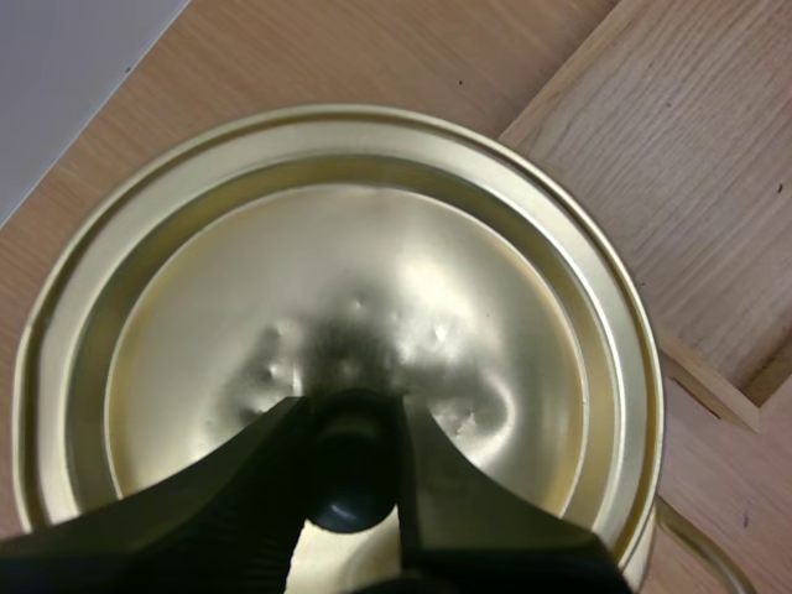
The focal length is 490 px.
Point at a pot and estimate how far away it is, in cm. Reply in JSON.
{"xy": [319, 250], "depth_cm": 14.0}
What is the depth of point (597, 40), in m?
0.192
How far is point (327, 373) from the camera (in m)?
0.142
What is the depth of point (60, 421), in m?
0.128
